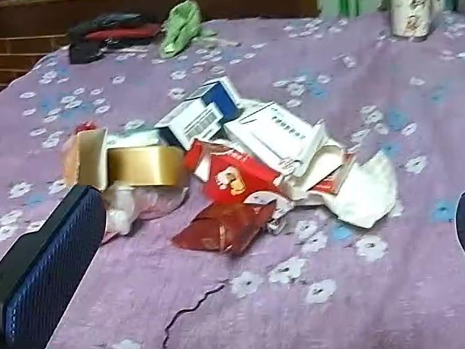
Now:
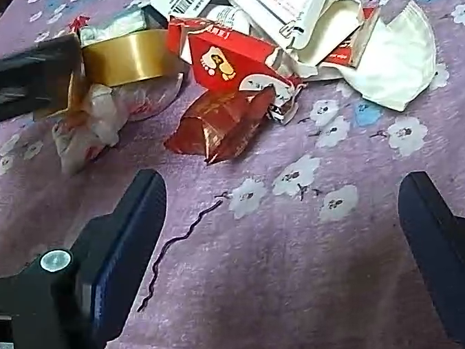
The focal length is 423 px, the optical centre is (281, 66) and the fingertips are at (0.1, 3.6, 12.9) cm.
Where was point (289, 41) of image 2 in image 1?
[290, 170]
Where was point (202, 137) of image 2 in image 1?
[216, 233]
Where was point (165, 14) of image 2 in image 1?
[179, 136]
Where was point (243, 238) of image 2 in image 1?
[244, 312]
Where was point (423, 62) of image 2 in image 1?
[386, 196]
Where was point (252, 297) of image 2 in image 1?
out of view
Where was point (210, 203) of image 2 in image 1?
[214, 286]
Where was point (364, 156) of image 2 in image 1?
[339, 260]
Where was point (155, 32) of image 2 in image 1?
[171, 149]
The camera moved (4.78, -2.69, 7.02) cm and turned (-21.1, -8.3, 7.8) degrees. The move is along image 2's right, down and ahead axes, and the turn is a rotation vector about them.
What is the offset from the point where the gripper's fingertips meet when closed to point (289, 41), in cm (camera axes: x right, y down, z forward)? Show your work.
Match in image 1: (290, 170)
Lens distortion: small
Corrected for the turn = (290, 170) rotated by (21.1, 8.3, -7.8) degrees = (355, 6)
Parallax in x = 355 - 289 = 66 px
Pixels from centre = 355 - 281 = 74 px
Depth = (focal length * move right - pixels from centre * move ahead) / parallax = (423 * 4.78 - 74 * 7.02) / 66 = (2021.94 - 519.48) / 66 = 1502.46 / 66 = 22.8 cm
Right of the camera = (x - centre x) * depth / focal length = (289 - 281) * 22.8 / 423 = 0.4 cm
Down from the camera = (y - centre y) * depth / focal length = (41 - 66) * 22.8 / 423 = -1.3 cm
Offset = (right, down, depth) - fingertips = (0.4, -1.3, 22.8) - (0.1, 3.6, 12.9) = (0.3, -4.9, 9.9) cm
Between the fingers? no
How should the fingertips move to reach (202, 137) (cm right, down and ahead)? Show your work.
Match in image 1: (216, 233)
Lens distortion: noticeable, but triangulation still works here
Corrected for the turn = (216, 233) rotated by (21.1, 8.3, -7.8) degrees = (292, 71)
Parallax in x = 292 - 202 = 90 px
Pixels from centre = 292 - 281 = 11 px
Depth = (focal length * move right - pixels from centre * move ahead) / parallax = (423 * 4.78 - 11 * 7.02) / 90 = (2021.94 - 77.22) / 90 = 1944.72 / 90 = 21.6 cm
Right of the camera = (x - centre x) * depth / focal length = (202 - 281) * 21.6 / 423 = -4.0 cm
Down from the camera = (y - centre y) * depth / focal length = (137 - 66) * 21.6 / 423 = 3.6 cm
Offset = (right, down, depth) - fingertips = (-4.0, 3.6, 21.6) - (0.1, 3.6, 12.9) = (-4.1, 0.0, 8.7) cm
Between the fingers? no
